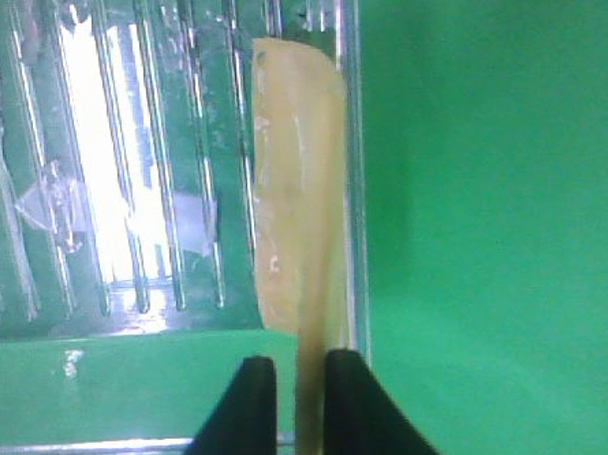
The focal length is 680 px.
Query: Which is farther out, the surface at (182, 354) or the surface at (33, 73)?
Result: The surface at (182, 354)
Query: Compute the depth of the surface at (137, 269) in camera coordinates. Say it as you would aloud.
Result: Twenty centimetres
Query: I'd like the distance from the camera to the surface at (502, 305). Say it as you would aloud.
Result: Twenty centimetres
